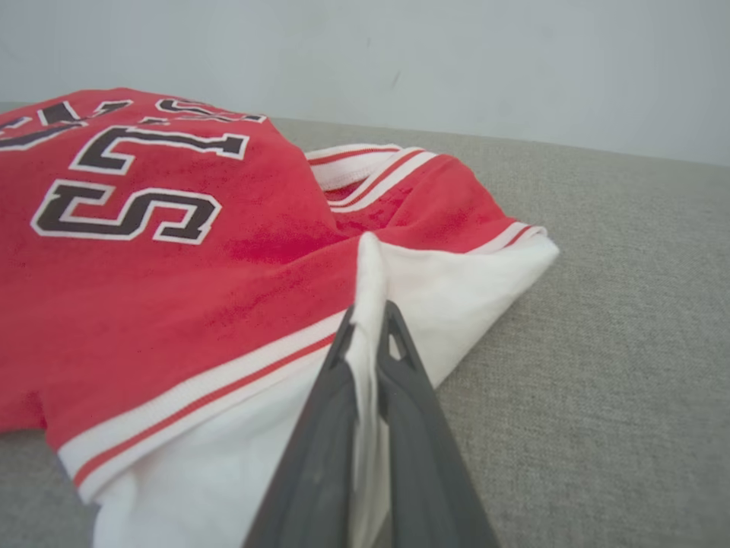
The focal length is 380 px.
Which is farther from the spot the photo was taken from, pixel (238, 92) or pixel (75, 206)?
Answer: Pixel (238, 92)
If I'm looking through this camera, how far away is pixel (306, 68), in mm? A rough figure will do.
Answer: About 481 millimetres
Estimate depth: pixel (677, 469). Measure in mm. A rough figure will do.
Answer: About 98 millimetres
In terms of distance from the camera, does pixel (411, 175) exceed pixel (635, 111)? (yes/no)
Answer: No
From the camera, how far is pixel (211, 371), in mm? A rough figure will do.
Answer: About 120 millimetres
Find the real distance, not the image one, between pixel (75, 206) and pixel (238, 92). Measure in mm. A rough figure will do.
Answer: About 424 millimetres
